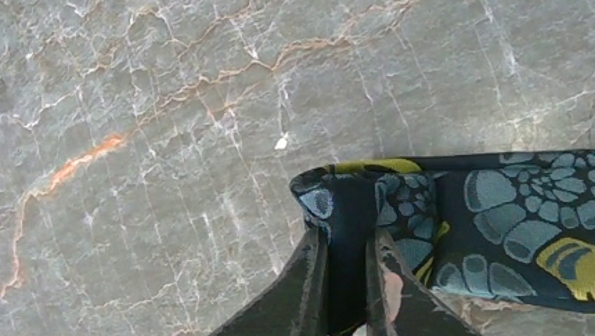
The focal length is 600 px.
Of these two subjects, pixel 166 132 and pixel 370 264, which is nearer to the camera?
pixel 370 264

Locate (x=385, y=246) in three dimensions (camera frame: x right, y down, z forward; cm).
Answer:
(1.9, 1.7, 12.8)

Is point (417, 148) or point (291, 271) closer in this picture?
point (291, 271)

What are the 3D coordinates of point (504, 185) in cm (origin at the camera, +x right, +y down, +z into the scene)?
(5.5, 0.5, 15.3)

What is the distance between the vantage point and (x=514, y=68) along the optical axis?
0.159 m

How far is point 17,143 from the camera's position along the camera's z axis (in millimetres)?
294

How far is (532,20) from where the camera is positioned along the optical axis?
0.156 metres

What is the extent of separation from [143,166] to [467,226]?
139mm

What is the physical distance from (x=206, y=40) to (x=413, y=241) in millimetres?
113

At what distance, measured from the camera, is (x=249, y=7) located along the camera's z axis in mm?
210

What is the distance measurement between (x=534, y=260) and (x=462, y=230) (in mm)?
21

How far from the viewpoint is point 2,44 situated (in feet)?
0.969

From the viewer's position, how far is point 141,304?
25.1cm

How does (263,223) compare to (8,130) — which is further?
(8,130)

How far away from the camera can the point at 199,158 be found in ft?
0.747

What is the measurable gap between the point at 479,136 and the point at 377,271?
7.1 centimetres

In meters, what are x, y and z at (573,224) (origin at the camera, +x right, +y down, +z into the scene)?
(0.069, 0.014, 0.142)

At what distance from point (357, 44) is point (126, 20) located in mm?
107

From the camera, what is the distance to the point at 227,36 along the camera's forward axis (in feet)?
0.710

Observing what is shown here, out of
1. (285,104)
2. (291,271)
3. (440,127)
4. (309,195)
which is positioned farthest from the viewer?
(285,104)

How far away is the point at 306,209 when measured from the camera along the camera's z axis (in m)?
0.136

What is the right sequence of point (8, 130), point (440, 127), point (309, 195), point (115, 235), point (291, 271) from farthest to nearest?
point (8, 130) → point (115, 235) → point (440, 127) → point (309, 195) → point (291, 271)

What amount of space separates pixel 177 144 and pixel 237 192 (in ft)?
0.110
